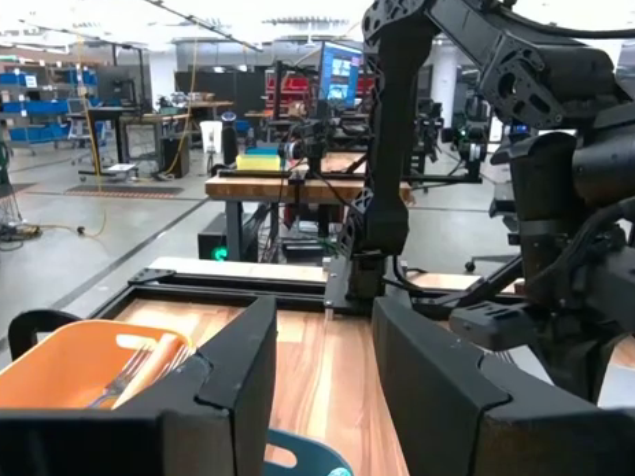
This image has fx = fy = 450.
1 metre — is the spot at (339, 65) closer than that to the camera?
No.

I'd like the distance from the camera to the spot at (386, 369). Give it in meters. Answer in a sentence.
The spot at (386, 369) has a depth from the camera of 0.10 metres.

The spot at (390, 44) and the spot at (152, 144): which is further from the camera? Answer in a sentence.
Of the spot at (390, 44) and the spot at (152, 144), the one farther from the camera is the spot at (152, 144).

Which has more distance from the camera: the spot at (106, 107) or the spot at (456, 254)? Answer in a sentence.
In this photo, of the spot at (456, 254) and the spot at (106, 107), the more distant one is the spot at (106, 107).

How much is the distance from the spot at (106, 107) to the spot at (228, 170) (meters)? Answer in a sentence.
The segment joining the spot at (106, 107) and the spot at (228, 170) has a length of 4.09 metres.

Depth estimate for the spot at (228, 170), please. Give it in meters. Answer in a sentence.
The distance between the lens and the spot at (228, 170) is 1.82 metres.

